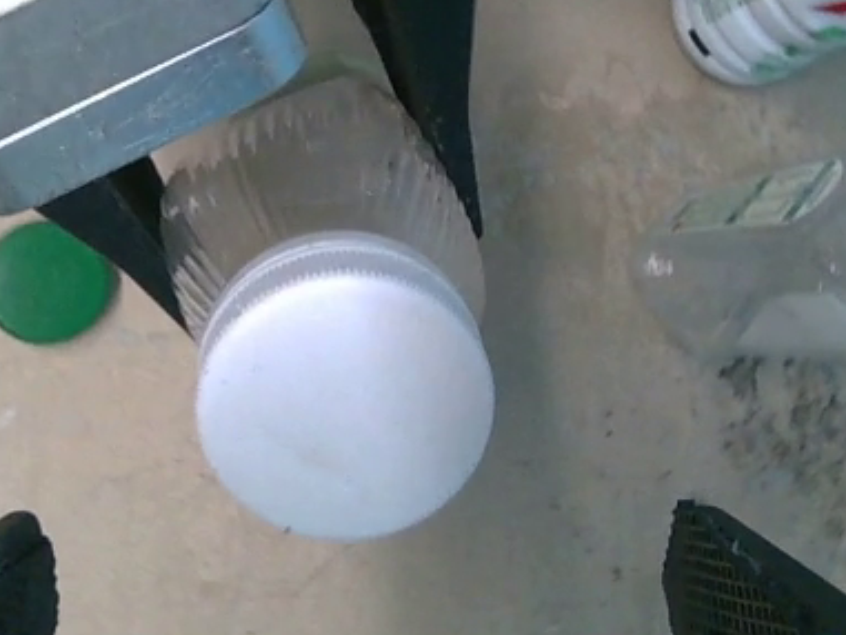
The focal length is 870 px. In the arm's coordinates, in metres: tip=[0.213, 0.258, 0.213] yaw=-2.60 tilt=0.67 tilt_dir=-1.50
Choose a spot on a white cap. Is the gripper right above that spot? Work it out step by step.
White cap: pixel (345, 396)
Where the gripper would land: (303, 515)
Error right in the picture ~ 0.004 m
Error up in the picture ~ 0.016 m
Picture right, in the arm's axes = (cos(yaw), sin(yaw)) = (cos(-2.60), sin(-2.60)) = (-0.857, -0.516)
Picture up, in the arm's axes = (-sin(yaw), cos(yaw)) = (0.516, -0.857)
Move = error right * picture right + error up * picture up = 0.004 * (-0.857, -0.516) + 0.016 * (0.516, -0.857) = (0.005, -0.016) m
Target = tip + move = (0.213, 0.258) + (0.005, -0.016) = (0.218, 0.242) m
Length of the move = sqrt(0.005**2 + (-0.016)**2) = 0.017 m
Lined up (within 0.02 m)? 0.017 < 0.02, so yes
